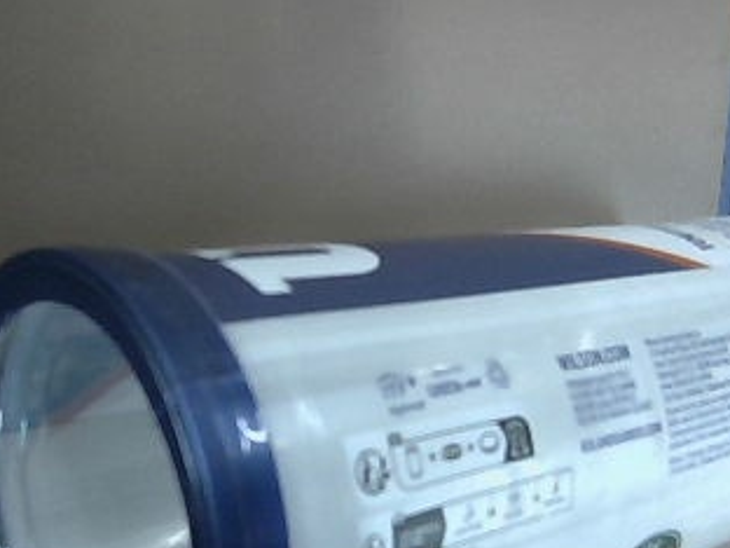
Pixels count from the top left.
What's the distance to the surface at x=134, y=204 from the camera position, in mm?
around 193 mm
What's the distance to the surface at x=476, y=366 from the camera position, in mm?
around 161 mm
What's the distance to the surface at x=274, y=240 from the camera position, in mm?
around 217 mm
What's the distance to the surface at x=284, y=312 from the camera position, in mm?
around 147 mm
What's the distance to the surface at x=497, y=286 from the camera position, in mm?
around 178 mm
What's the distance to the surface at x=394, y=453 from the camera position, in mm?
around 144 mm
